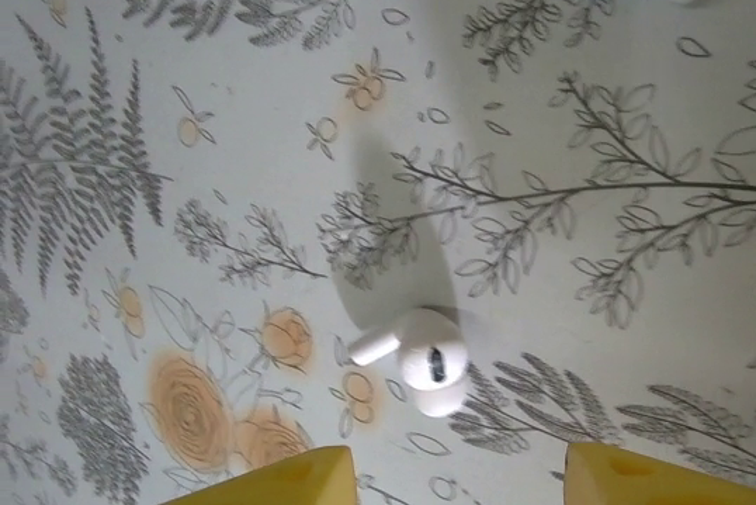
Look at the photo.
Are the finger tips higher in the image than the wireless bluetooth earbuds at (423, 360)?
No.
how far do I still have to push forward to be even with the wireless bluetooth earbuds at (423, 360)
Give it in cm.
About 2.8cm along the axis.
